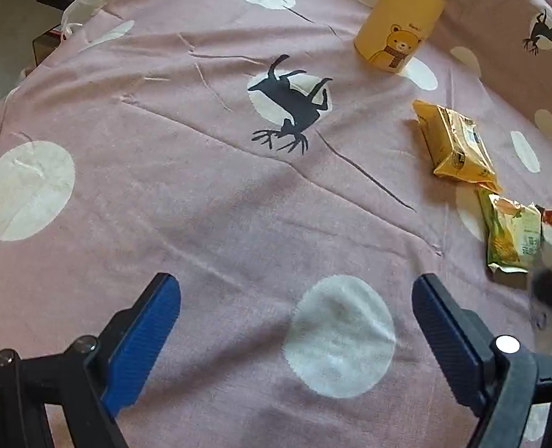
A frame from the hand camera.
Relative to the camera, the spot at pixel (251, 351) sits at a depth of 148 millimetres.
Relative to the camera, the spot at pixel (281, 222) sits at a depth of 186 millimetres.
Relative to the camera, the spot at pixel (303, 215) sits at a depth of 193 millimetres.
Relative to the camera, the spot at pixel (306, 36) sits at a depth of 283 millimetres.
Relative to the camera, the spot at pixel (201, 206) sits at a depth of 174 millimetres.
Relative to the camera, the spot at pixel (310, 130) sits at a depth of 227 millimetres.
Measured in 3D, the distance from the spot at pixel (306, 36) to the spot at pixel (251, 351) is 284 millimetres.
